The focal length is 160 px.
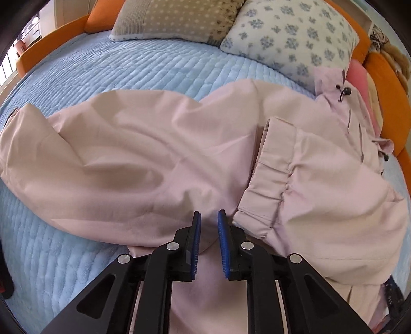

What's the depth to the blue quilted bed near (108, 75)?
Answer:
About 8.3 inches
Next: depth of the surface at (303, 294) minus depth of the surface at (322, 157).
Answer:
About -2.1 inches
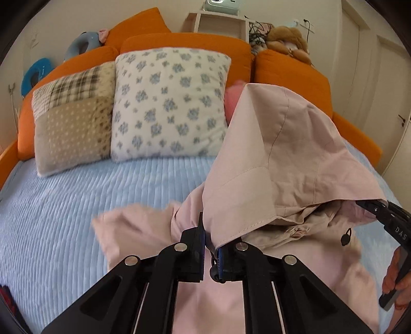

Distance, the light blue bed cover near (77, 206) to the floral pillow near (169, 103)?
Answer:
About 15.0 inches
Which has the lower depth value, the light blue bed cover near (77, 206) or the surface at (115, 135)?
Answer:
The light blue bed cover near (77, 206)
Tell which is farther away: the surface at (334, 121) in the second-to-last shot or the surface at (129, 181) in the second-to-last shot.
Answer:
The surface at (334, 121) in the second-to-last shot
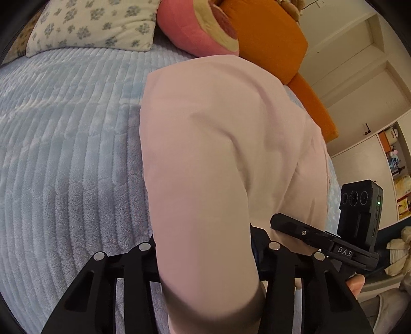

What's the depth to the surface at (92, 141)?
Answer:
About 5.9 inches
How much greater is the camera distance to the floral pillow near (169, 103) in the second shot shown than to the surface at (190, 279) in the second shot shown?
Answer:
About 12.9 inches
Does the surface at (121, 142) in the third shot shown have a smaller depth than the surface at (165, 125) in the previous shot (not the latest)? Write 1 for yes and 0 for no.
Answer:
1
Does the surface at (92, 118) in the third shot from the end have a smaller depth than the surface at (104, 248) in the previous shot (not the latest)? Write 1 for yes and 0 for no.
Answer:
1
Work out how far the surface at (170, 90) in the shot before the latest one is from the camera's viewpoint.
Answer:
About 15.1 inches
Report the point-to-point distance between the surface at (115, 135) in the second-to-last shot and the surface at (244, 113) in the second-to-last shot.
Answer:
About 16.7 inches
